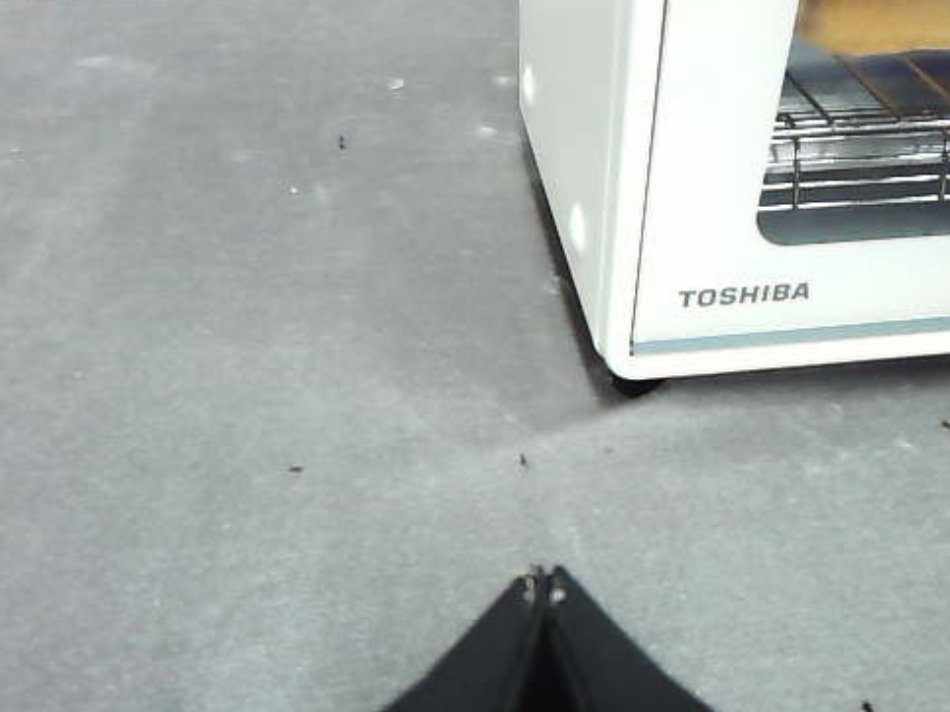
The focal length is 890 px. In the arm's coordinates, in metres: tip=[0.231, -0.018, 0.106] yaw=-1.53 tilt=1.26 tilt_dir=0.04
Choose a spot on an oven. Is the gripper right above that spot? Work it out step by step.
Oven: at (726, 297)
Going straight down, the gripper lands: below the image
Error right in the image ≈ 0.054 m
Error up in the image ≈ 0.157 m
Image right, in the arm's axes = (cos(yaw), sin(yaw)) = (cos(-1.53), sin(-1.53)) = (0.041, -0.999)
Image up, in the arm's axes = (-sin(yaw), cos(yaw)) = (0.999, 0.041)
Move = error right * image right + error up * image up = 0.054 * (0.041, -0.999) + 0.157 * (0.999, 0.041) = (0.159, -0.048) m
Target = tip + move = (0.231, -0.018) + (0.159, -0.048) = (0.390, -0.066) m
Length of the move = sqrt(0.159^2 + (-0.048)^2) = 0.166 m
Lined up (within 0.02 m)? 0.166 >= 0.02, so no
